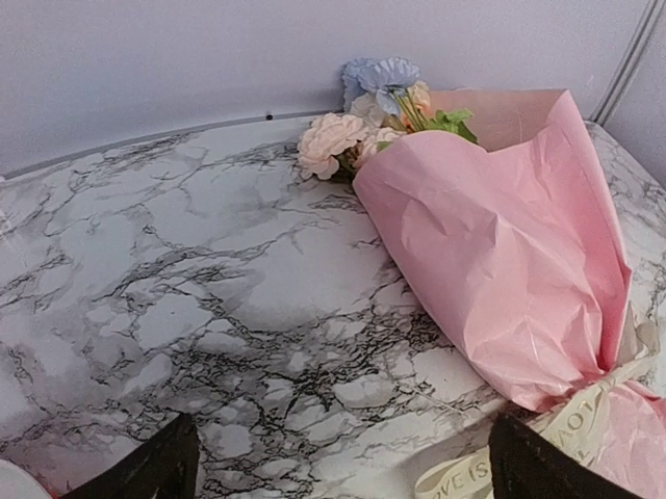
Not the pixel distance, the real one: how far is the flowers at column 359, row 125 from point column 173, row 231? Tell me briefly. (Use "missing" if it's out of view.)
~19 centimetres
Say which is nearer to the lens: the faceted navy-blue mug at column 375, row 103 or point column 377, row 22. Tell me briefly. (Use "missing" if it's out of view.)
missing
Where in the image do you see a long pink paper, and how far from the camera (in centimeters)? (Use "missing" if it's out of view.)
column 500, row 270, 19 centimetres
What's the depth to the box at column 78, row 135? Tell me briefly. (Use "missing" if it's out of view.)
missing
